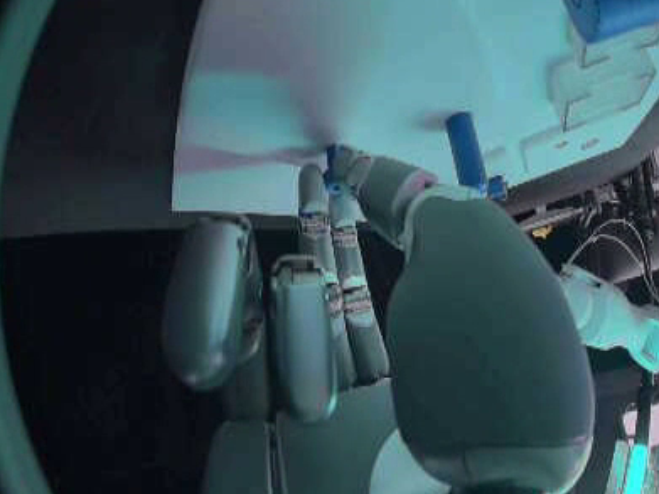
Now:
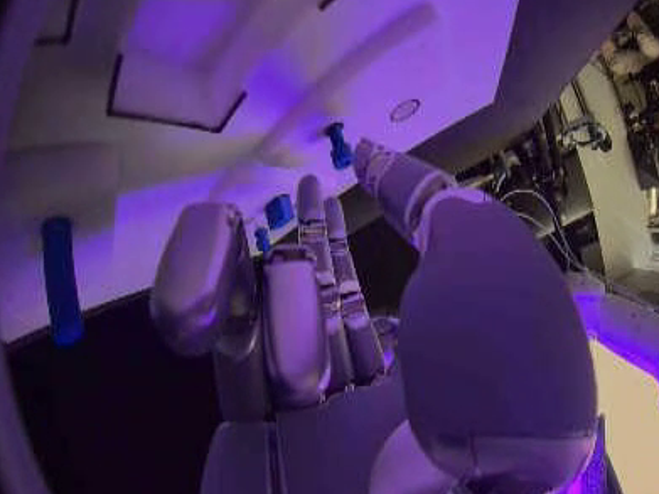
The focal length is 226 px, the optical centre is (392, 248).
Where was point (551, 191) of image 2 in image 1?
[643, 229]
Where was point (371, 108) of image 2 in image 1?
[576, 137]
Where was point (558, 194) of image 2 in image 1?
[649, 233]
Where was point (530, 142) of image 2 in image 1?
[628, 181]
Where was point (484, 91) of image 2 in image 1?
[619, 139]
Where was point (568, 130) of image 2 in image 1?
[658, 176]
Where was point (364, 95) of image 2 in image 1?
[580, 130]
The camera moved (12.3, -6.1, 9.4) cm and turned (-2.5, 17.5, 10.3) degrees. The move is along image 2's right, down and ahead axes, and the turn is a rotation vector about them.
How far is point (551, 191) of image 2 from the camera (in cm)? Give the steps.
Match in image 1: (643, 229)
Lens distortion: too large to triangulate
Depth by eye ≈ 48.9 cm
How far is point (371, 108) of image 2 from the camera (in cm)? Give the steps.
Match in image 1: (576, 137)
Lens distortion: too large to triangulate
Depth by eye ≈ 12.9 cm
